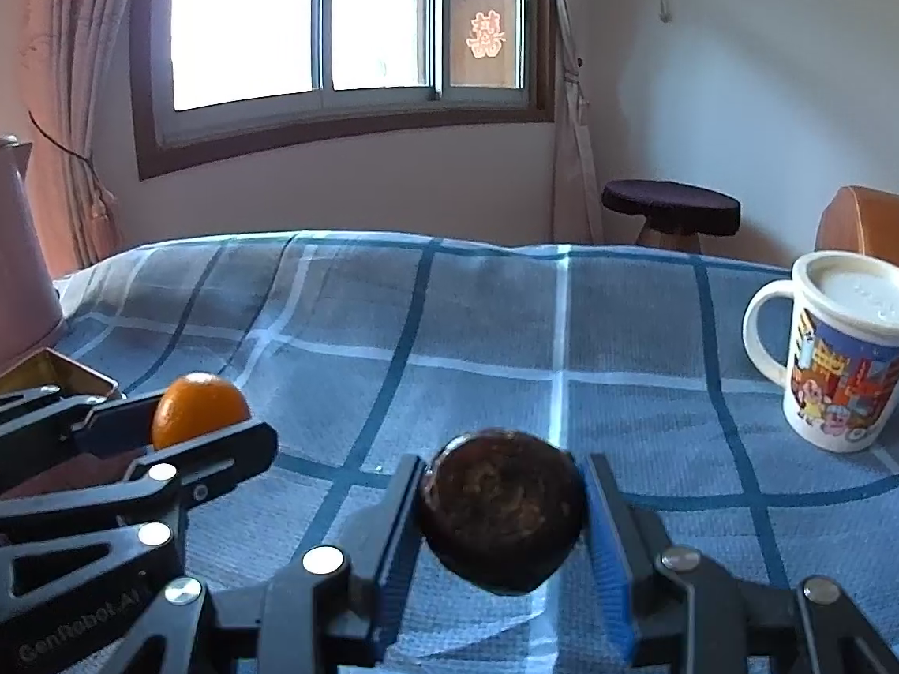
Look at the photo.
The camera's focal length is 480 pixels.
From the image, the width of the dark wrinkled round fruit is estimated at 4 cm.
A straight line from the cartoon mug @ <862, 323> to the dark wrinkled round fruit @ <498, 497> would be 21 cm long.
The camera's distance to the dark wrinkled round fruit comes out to 10 cm.
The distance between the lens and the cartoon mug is 19 cm.
